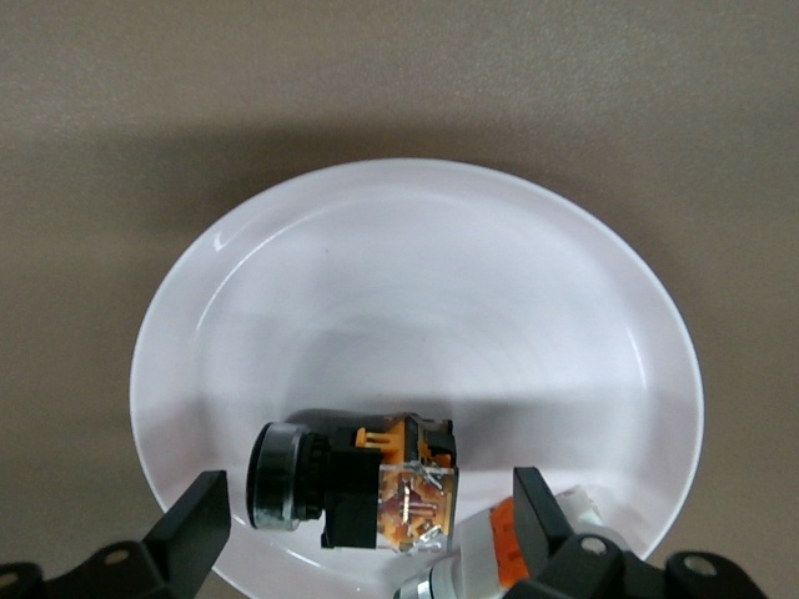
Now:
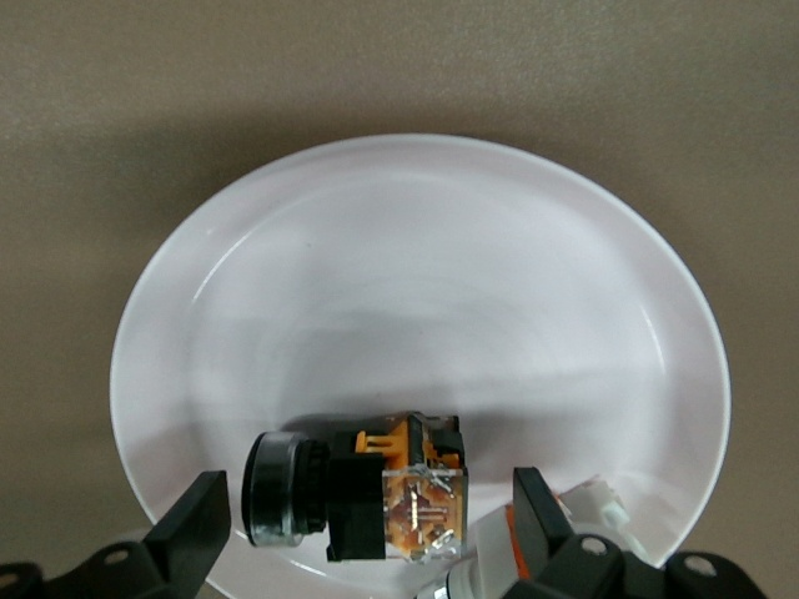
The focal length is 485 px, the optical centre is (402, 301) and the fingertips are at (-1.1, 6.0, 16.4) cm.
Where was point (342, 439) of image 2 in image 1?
[343, 434]
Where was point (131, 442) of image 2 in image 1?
[146, 427]
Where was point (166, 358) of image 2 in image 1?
[184, 349]
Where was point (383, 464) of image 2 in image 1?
[381, 459]
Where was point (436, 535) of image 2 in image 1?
[424, 530]
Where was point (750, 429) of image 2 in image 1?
[721, 451]
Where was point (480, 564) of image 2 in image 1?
[462, 562]
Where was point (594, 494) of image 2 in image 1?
[574, 503]
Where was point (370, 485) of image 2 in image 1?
[367, 478]
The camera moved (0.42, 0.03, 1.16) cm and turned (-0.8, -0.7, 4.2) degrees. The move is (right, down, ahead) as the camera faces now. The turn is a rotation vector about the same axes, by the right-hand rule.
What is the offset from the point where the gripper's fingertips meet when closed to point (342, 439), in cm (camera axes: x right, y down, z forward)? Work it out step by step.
In image 1: (343, 434)
Lens distortion: small
With the camera's turn undone = (343, 434) rotated by (0.8, 0.7, -4.2) degrees = (359, 430)
Disparity in x = 359 - 342 = 17 px
Pixels from centre = 359 - 402 = -43 px
Depth = (focal length * move right - pixels from centre * move ahead) / disparity = (485 * 0.42 - (-43) * 1.16) / 17 = (203.7 - (-49.88)) / 17 = 253.58 / 17 = 14.9 cm
Right of the camera = (x - centre x) * depth / focal length = (342 - 402) * 14.9 / 485 = -1.8 cm
Down from the camera = (y - centre y) * depth / focal length = (439 - 301) * 14.9 / 485 = 4.2 cm
From the fingertips = (right, down, depth) - fingertips = (-1.8, 4.2, 14.9) - (-1.1, 6.0, 16.4) = (-0.7, -1.8, -1.5) cm
Between the fingers? no
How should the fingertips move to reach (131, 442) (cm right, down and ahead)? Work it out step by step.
In image 1: (146, 427)
Lens distortion: small
With the camera's turn undone = (146, 427) rotated by (0.8, 0.7, -4.2) degrees = (164, 437)
Disparity in x = 164 - 131 = 33 px
Pixels from centre = 164 - 402 = -238 px
Depth = (focal length * move right - pixels from centre * move ahead) / disparity = (485 * 0.42 - (-238) * 1.16) / 33 = (203.7 - (-276.08)) / 33 = 479.78 / 33 = 14.5 cm
Right of the camera = (x - centre x) * depth / focal length = (131 - 402) * 14.5 / 485 = -8.1 cm
Down from the camera = (y - centre y) * depth / focal length = (442 - 301) * 14.5 / 485 = 4.2 cm
From the fingertips = (right, down, depth) - fingertips = (-8.1, 4.2, 14.5) - (-1.1, 6.0, 16.4) = (-7.0, -1.8, -1.9) cm
Between the fingers? no
